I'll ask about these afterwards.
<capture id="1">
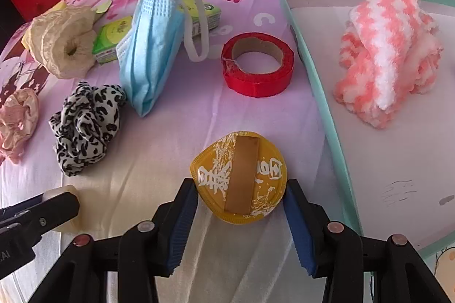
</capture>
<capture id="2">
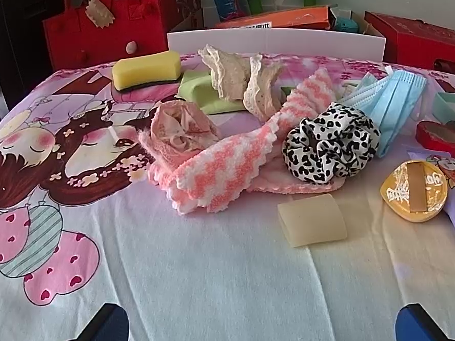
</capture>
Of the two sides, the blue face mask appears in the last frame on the right.
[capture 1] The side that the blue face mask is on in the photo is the left.
